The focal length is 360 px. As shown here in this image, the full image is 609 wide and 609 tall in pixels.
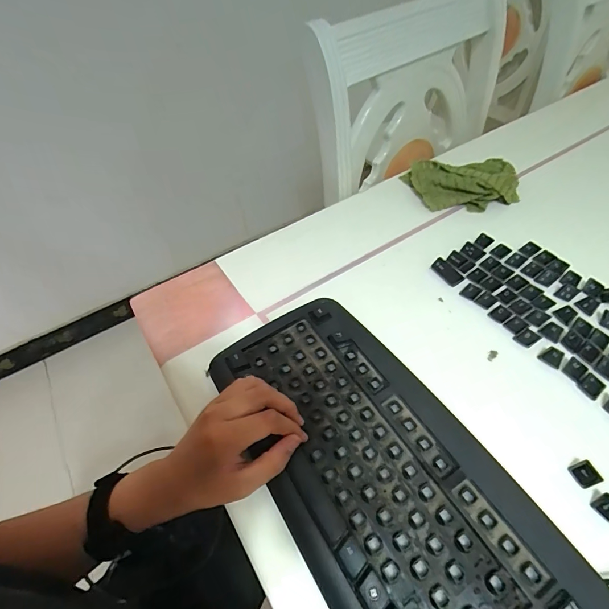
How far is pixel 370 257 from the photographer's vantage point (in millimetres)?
468

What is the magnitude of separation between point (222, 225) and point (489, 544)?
83.3cm

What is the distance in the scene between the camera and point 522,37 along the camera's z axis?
108.0cm

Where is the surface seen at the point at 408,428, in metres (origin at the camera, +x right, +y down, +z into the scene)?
(0.091, 0.109, 0.317)

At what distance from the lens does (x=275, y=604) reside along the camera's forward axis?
0.265 metres

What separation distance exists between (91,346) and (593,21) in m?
1.566

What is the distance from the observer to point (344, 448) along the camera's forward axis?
310 mm

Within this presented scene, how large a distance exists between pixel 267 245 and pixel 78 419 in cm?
110.6

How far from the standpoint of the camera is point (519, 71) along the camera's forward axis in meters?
1.133

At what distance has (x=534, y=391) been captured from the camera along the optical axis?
35.0 centimetres

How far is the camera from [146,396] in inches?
50.48

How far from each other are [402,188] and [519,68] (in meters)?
0.944

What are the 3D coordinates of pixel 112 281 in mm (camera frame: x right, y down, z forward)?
(-584, -70, 1103)

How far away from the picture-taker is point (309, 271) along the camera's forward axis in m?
0.569

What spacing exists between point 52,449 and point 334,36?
138.9cm

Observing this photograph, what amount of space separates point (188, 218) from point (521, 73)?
44.24 inches

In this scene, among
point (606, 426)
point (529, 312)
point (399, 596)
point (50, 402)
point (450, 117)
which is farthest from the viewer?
point (50, 402)

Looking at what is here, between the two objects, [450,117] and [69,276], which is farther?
[69,276]

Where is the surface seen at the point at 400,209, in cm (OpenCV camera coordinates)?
(14.7, -14.6, 55.5)

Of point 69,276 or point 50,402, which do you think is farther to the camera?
point 50,402

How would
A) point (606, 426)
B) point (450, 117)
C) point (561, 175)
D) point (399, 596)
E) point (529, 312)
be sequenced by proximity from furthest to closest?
point (450, 117) → point (561, 175) → point (529, 312) → point (606, 426) → point (399, 596)

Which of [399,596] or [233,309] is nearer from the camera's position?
[399,596]

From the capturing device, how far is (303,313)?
0.394 metres
